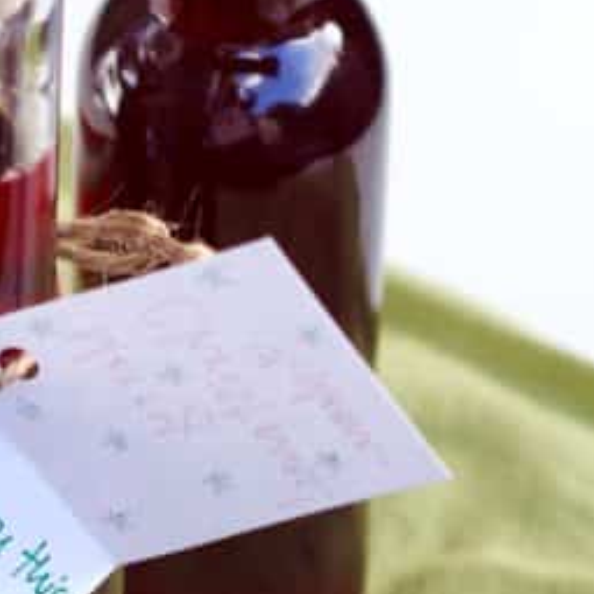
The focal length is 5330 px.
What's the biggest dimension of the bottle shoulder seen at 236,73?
~5.6 cm
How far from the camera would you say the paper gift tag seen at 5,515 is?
~88.1 cm
